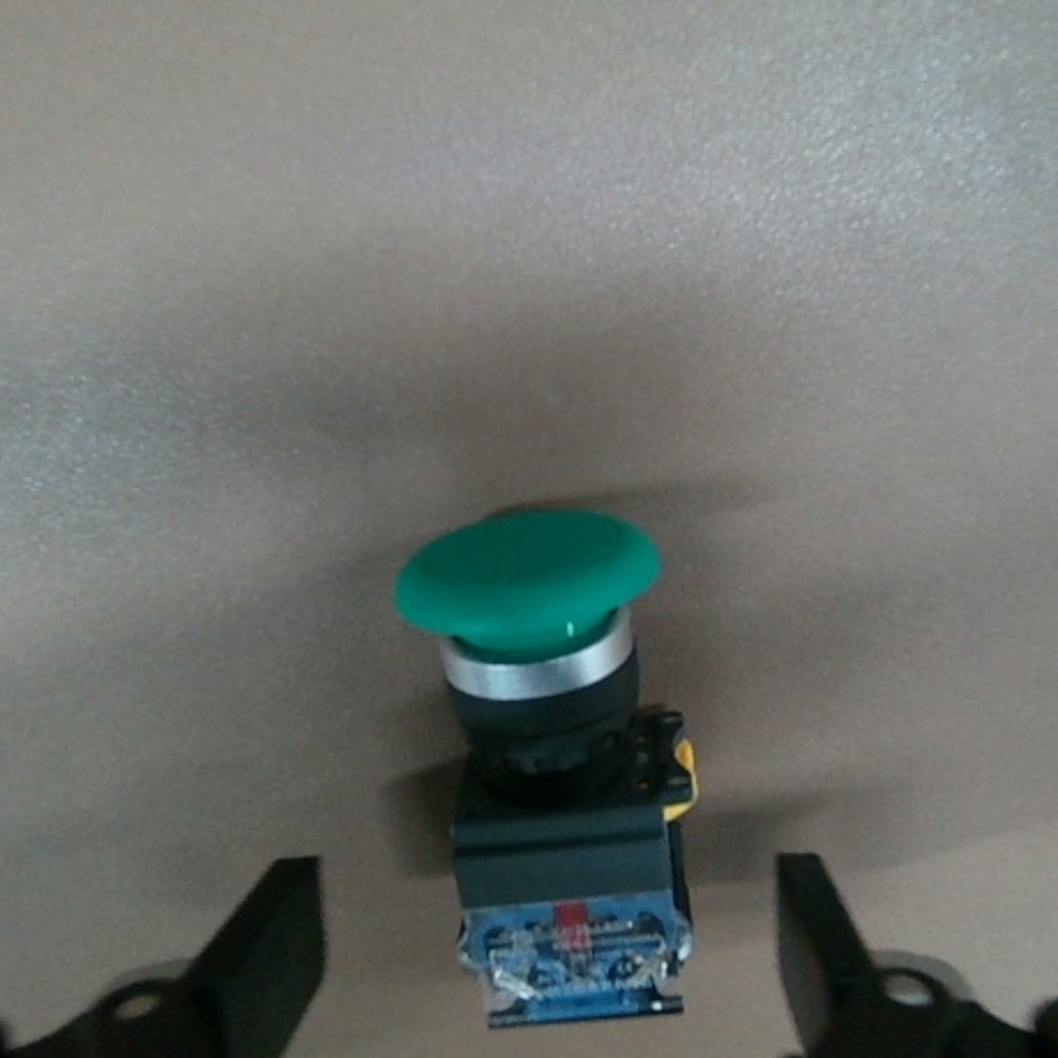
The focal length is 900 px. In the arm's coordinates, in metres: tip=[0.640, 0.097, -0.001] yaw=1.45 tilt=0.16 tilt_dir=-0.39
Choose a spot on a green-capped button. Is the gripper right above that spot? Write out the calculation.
Green-capped button: at (538, 743)
Going straight down, the gripper lands at: (548, 881)
Gap right in the image ≈ 0.002 m
Gap up in the image ≈ 0.041 m
Image right, in the arm's axes = (cos(yaw), sin(yaw)) = (cos(1.45), sin(1.45)) = (0.121, 0.993)
Image up, in the arm's axes = (-sin(yaw), cos(yaw)) = (-0.993, 0.121)
Move = gap right · image right + gap up · image up = 0.002 · (0.121, 0.993) + 0.041 · (-0.993, 0.121) = (-0.040, 0.007) m
Target = tip + move = (0.640, 0.097) + (-0.040, 0.007) = (0.600, 0.104) m
Distance to move = √((-0.040)² + 0.007²) = 0.041 m
Lined up (within 0.02 m)? 0.041 ≥ 0.02, so no
